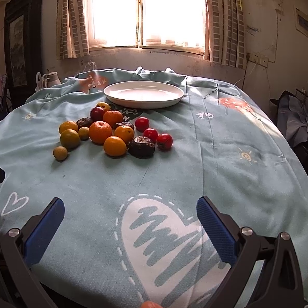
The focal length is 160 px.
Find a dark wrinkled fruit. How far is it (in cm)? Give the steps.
Location: (141, 146)
Edge pixels: (129, 142), (154, 152)
Apparent size = sqrt((154 - 129)^2 + (152 - 142)^2) = 27 px
Actual size ≈ 4.5 cm
Distance from the camera = focal length * actual size / apparent size = 160 * 4.5 / 27 = 26.7 cm
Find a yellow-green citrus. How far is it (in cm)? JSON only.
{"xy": [70, 138], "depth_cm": 28.2}
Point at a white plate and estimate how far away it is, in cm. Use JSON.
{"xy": [143, 94], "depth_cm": 51.8}
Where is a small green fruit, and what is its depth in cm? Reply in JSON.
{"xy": [60, 153], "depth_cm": 26.2}
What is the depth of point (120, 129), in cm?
28.7
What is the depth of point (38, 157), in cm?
27.8
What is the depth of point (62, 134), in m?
0.283
